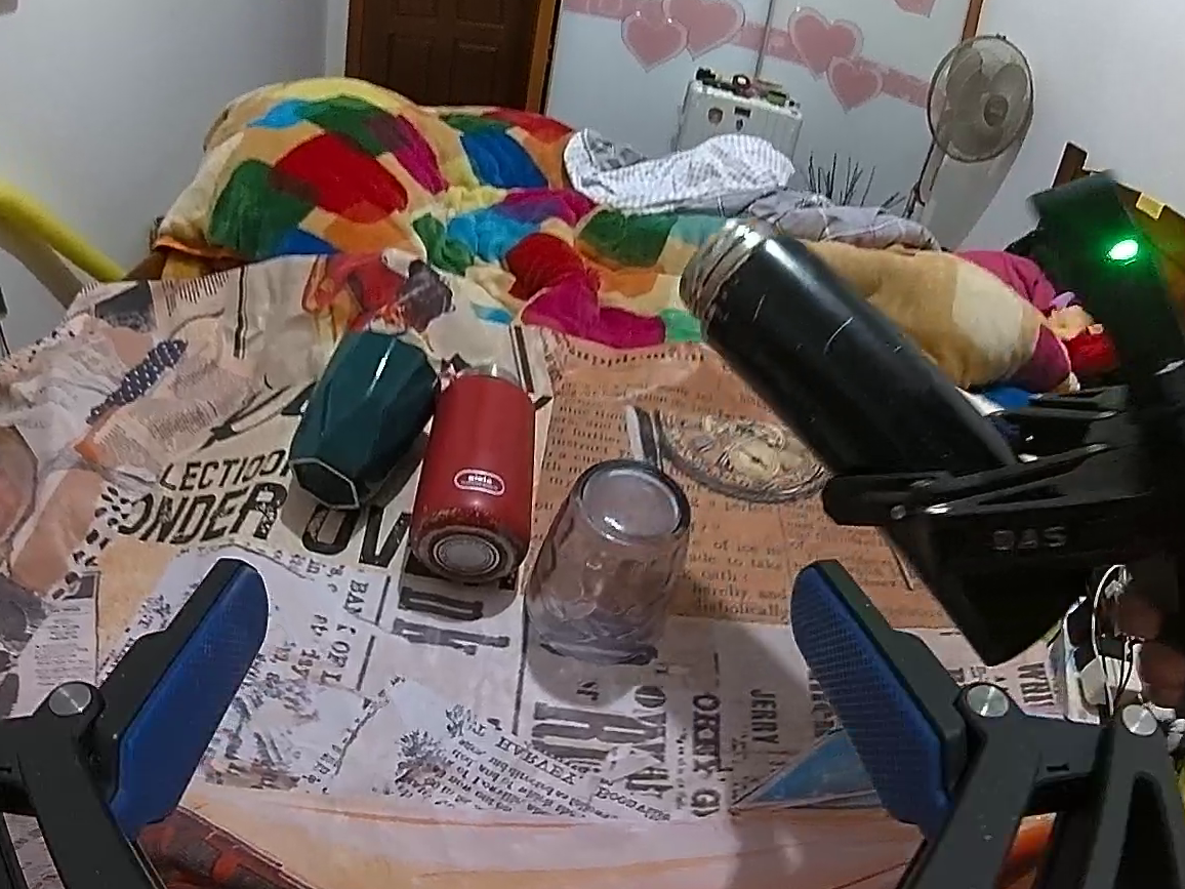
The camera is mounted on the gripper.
Sweeping your eyes across from the left edge, would the fan be seen after or before the midpoint? -> After
A pointer held at the fan should indicate the red flask. Which way in the image does it aim horizontally, left or right? -> Left
In a depth map from this camera where larger values mean farther, would the fan have a smaller value than the red flask? -> No
